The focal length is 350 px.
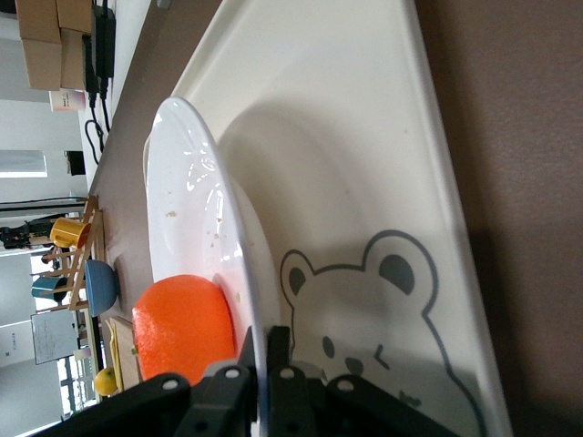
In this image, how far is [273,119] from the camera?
20.2 cm

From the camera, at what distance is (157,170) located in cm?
25.5

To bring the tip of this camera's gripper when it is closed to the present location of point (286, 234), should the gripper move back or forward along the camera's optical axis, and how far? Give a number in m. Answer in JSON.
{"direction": "forward", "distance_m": 0.038}

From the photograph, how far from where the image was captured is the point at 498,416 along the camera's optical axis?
0.359 ft

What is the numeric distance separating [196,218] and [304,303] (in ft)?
0.36

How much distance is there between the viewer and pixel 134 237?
596mm

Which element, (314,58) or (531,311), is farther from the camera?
(314,58)

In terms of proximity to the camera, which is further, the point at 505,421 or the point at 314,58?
the point at 314,58

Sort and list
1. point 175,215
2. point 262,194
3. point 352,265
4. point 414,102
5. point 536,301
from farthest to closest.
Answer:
point 175,215, point 262,194, point 352,265, point 414,102, point 536,301

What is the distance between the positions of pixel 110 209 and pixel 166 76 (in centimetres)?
53.8

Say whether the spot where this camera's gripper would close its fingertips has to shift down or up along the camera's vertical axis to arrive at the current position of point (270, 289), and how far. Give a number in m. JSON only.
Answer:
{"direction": "up", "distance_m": 0.028}

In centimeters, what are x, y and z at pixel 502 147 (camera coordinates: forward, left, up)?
(10.5, -6.3, 2.2)

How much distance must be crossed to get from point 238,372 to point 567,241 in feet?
0.35

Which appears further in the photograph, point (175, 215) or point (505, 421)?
point (175, 215)

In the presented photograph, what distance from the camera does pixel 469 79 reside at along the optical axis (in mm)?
111

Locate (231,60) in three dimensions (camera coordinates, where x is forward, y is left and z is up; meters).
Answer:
(0.236, 0.042, 0.107)

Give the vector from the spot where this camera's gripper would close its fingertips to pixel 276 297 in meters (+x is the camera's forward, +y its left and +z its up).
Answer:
(0.001, -0.003, 0.024)

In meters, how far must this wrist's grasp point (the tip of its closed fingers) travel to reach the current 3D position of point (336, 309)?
0.04

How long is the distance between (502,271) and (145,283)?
544 millimetres

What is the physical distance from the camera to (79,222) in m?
0.93

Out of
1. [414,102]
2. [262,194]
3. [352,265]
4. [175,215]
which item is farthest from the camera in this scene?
[175,215]

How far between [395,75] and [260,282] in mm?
97

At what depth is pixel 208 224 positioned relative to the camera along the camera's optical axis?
246mm

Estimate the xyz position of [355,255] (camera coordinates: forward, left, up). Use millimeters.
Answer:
(157, -28, -16)

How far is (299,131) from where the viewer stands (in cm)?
18.3

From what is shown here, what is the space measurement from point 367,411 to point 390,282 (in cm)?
5.5

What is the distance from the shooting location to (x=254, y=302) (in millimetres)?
122
